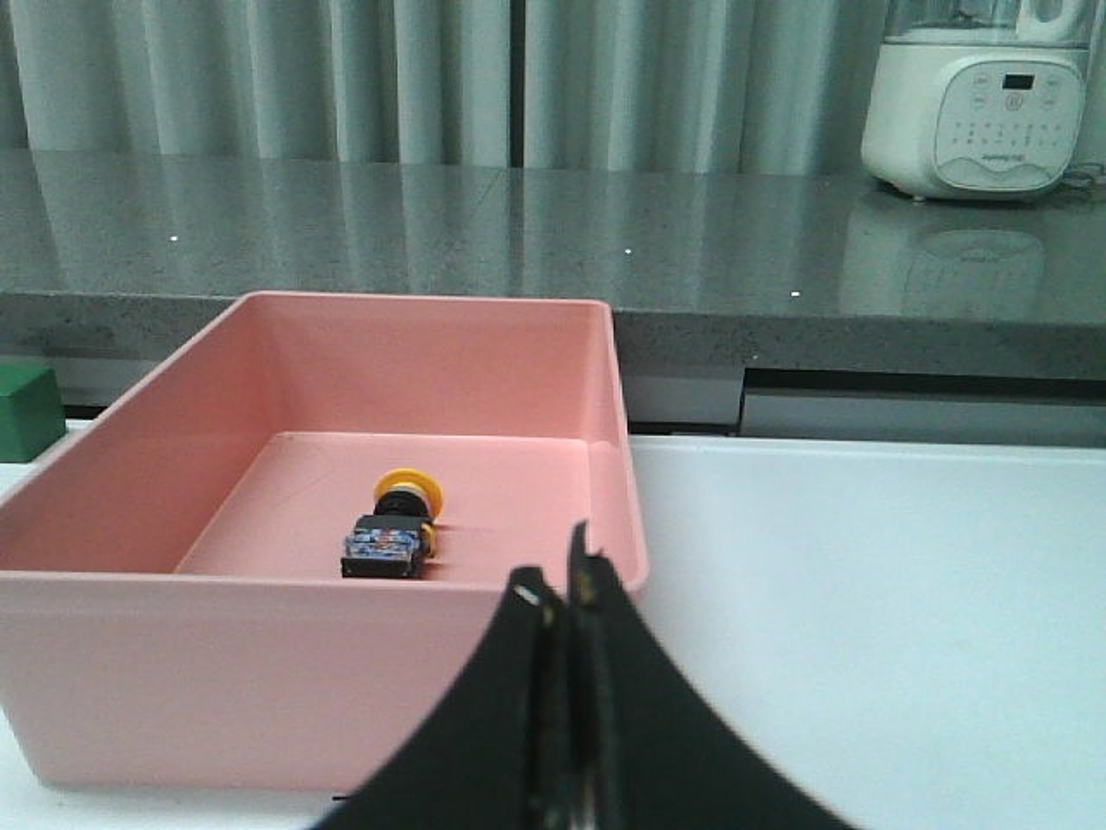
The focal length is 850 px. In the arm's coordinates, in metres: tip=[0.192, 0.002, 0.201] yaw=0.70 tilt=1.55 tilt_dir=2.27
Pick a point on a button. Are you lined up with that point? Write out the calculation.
Button: at (394, 528)
Going straight down, the gripper lands: below the picture
Error right in the picture ≈ -0.083 m
Error up in the picture ≈ 0.280 m
Picture right, in the arm's axes = (cos(yaw), sin(yaw)) = (cos(0.70), sin(0.70)) = (0.765, 0.644)
Picture up, in the arm's axes = (-sin(yaw), cos(yaw)) = (-0.644, 0.765)
Move = error right · picture right + error up · picture up = -0.083 · (0.765, 0.644) + 0.280 · (-0.644, 0.765) = (-0.244, 0.161) m
Goal = tip + move = (0.192, 0.002) + (-0.244, 0.161) = (-0.052, 0.163) m
Distance to move = √((-0.244)² + 0.161²) = 0.292 m
Lined up (within 0.02 m)? 0.292 ≥ 0.02, so no
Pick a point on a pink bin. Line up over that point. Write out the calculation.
Pink bin: at (104, 657)
Going straight down, the gripper lands: below the picture
Error right in the picture ≈ -0.156 m
Error up in the picture ≈ 0.143 m
Picture right, in the arm's axes = (cos(yaw), sin(yaw)) = (cos(0.70), sin(0.70)) = (0.765, 0.644)
Picture up, in the arm's axes = (-sin(yaw), cos(yaw)) = (-0.644, 0.765)
Move = error right · picture right + error up · picture up = -0.156 · (0.765, 0.644) + 0.143 · (-0.644, 0.765) = (-0.211, 0.009) m
Goal = tip + move = (0.192, 0.002) + (-0.211, 0.009) = (-0.019, 0.011) m
Distance to move = √((-0.211)² + 0.009²) = 0.211 m
Lined up already (within 0.02 m)? 0.211 ≥ 0.02, so no
